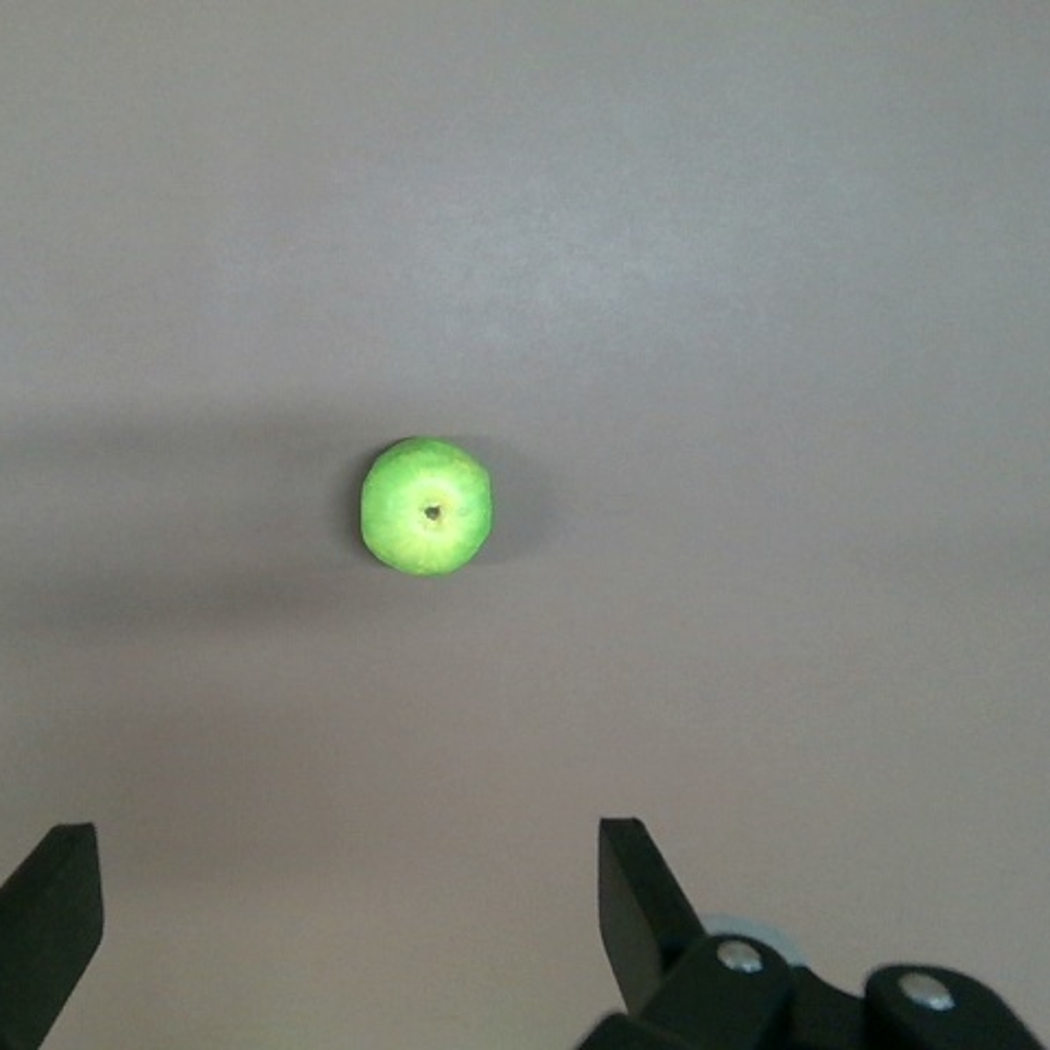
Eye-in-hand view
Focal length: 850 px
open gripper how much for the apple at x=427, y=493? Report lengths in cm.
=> About 7.1 centimeters.
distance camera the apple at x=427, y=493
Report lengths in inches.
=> About 18.1 inches.
